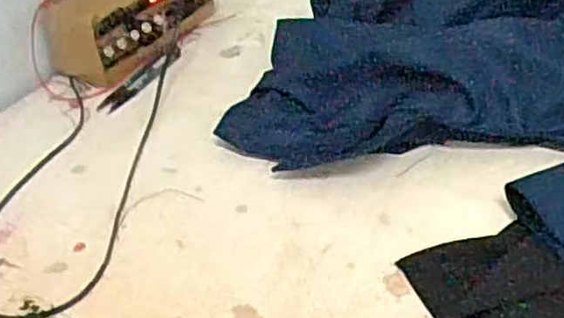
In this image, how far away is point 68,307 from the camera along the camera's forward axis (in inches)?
19.49

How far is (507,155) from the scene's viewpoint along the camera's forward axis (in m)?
0.540

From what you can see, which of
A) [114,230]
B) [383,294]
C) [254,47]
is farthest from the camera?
[254,47]

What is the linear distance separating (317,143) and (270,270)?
0.129 metres

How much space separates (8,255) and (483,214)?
359mm

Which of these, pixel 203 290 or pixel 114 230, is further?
pixel 114 230

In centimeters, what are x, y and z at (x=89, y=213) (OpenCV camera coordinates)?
(-15.2, 4.2, 56.3)

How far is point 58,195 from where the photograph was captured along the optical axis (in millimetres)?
585

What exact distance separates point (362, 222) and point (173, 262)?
0.142m

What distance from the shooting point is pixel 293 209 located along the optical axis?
0.539 m

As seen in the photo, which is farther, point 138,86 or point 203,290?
point 138,86

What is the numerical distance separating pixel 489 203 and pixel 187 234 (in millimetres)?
231

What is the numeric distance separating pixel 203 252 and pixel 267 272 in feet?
0.182

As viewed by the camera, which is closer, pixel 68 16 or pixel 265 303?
pixel 265 303

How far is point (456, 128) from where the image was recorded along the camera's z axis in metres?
0.557

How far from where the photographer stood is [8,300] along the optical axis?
1.663ft

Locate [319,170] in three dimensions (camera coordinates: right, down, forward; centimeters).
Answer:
(3.1, 1.0, 56.7)

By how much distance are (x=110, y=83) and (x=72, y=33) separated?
6.0 centimetres

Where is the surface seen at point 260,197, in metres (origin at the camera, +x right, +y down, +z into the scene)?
(-0.016, 0.030, 0.555)

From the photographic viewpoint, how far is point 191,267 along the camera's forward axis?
51.0 centimetres

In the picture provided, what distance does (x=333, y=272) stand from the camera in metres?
0.485

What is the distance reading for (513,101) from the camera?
0.546 metres

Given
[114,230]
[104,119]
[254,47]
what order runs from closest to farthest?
1. [114,230]
2. [104,119]
3. [254,47]
